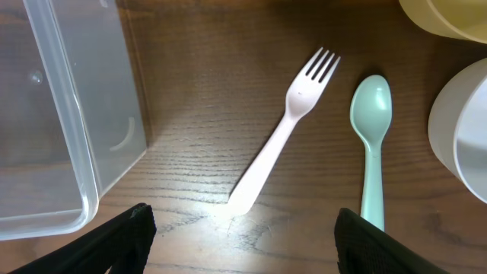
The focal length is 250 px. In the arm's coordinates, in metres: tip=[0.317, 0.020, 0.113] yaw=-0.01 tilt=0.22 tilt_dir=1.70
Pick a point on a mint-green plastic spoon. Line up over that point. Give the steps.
Mint-green plastic spoon: pixel (370, 107)
Spot straight below the gripper: (246, 145)
Error right in the picture ≈ 0.100 m
Error up in the picture ≈ 0.035 m
Picture right, in the arm's axes = (cos(yaw), sin(yaw)) = (cos(-0.01), sin(-0.01)) = (1.000, -0.010)
Picture up, in the arm's axes = (-sin(yaw), cos(yaw)) = (0.010, 1.000)
Move = error right * picture right + error up * picture up = 0.100 * (1.000, -0.010) + 0.035 * (0.010, 1.000) = (0.100, 0.034) m
Target = tip + move = (0.317, 0.020) + (0.100, 0.034) = (0.417, 0.054) m
Distance to move = sqrt(0.100^2 + 0.034^2) = 0.106 m
Already lined up (within 0.02 m)? 0.106 >= 0.02, so no
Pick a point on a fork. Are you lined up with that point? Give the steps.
Fork: pixel (307, 87)
Spot straight below the gripper: (246, 145)
Error right in the picture ≈ 0.048 m
Error up in the picture ≈ 0.050 m
Picture right, in the arm's axes = (cos(yaw), sin(yaw)) = (cos(-0.01), sin(-0.01)) = (1.000, -0.010)
Picture up, in the arm's axes = (-sin(yaw), cos(yaw)) = (0.010, 1.000)
Move = error right * picture right + error up * picture up = 0.048 * (1.000, -0.010) + 0.050 * (0.010, 1.000) = (0.049, 0.050) m
Target = tip + move = (0.317, 0.020) + (0.049, 0.050) = (0.366, 0.070) m
Distance to move = sqrt(0.049^2 + 0.050^2) = 0.070 m
Lined up (within 0.02 m)? 0.070 >= 0.02, so no
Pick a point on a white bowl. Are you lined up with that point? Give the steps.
White bowl: pixel (457, 124)
Spot straight below the gripper: (246, 145)
Error right in the picture ≈ 0.141 m
Error up in the picture ≈ 0.027 m
Picture right, in the arm's axes = (cos(yaw), sin(yaw)) = (cos(-0.01), sin(-0.01)) = (1.000, -0.010)
Picture up, in the arm's axes = (-sin(yaw), cos(yaw)) = (0.010, 1.000)
Move = error right * picture right + error up * picture up = 0.141 * (1.000, -0.010) + 0.027 * (0.010, 1.000) = (0.141, 0.026) m
Target = tip + move = (0.317, 0.020) + (0.141, 0.026) = (0.458, 0.046) m
Distance to move = sqrt(0.141^2 + 0.026^2) = 0.143 m
Lined up (within 0.02 m)? 0.143 >= 0.02, so no
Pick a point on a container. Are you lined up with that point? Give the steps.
Container: pixel (46, 129)
Spot straight below the gripper: (246, 145)
Error right in the picture ≈ -0.183 m
Error up in the picture ≈ 0.011 m
Picture right, in the arm's axes = (cos(yaw), sin(yaw)) = (cos(-0.01), sin(-0.01)) = (1.000, -0.010)
Picture up, in the arm's axes = (-sin(yaw), cos(yaw)) = (0.010, 1.000)
Move = error right * picture right + error up * picture up = -0.183 * (1.000, -0.010) + 0.011 * (0.010, 1.000) = (-0.183, 0.013) m
Target = tip + move = (0.317, 0.020) + (-0.183, 0.013) = (0.134, 0.033) m
Distance to move = sqrt((-0.183)^2 + 0.013^2) = 0.183 m
Lined up (within 0.02 m)? 0.183 >= 0.02, so no
